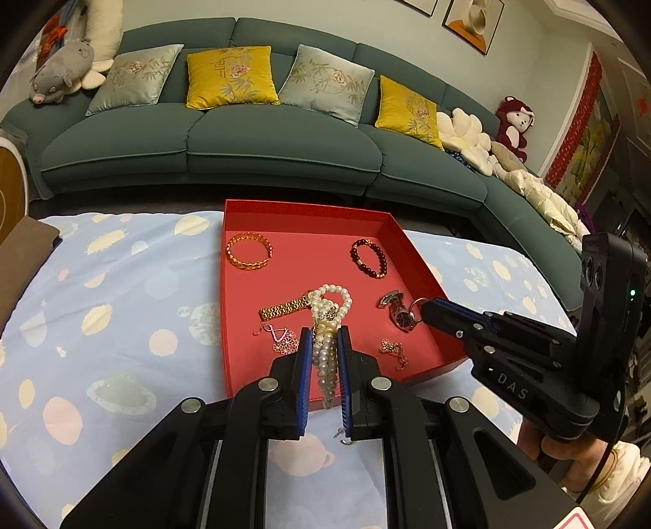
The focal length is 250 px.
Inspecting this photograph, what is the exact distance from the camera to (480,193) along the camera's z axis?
1.09 meters

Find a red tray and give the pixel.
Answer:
[227,293]

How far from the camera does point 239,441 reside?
0.05 m

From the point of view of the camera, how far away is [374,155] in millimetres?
868

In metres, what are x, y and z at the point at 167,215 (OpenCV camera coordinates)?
(-0.225, -0.083, 0.300)

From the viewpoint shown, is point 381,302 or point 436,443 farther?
point 381,302

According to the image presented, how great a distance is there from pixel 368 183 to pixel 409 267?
71.8 cm

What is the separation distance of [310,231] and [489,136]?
2.04 metres

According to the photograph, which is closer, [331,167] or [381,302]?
[381,302]

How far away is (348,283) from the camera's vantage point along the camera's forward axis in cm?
31.0

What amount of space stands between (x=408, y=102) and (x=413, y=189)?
0.60m

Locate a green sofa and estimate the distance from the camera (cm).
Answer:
(243, 138), 69.5 cm

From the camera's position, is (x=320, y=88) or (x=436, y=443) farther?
(x=320, y=88)

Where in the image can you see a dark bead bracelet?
(370,259)

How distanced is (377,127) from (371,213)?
1017 mm

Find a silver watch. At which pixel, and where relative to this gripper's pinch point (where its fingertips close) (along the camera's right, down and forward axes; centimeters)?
[401,313], offset (8.6, 1.1, 14.7)

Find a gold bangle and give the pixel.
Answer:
[248,250]

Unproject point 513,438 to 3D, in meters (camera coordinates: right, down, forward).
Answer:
(0.234, 0.207, 0.197)

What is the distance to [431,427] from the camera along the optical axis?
64mm

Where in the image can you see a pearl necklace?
(326, 362)

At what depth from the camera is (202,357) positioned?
19.6cm

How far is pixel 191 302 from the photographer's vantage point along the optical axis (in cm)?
22.9

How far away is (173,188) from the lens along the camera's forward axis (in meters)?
0.97
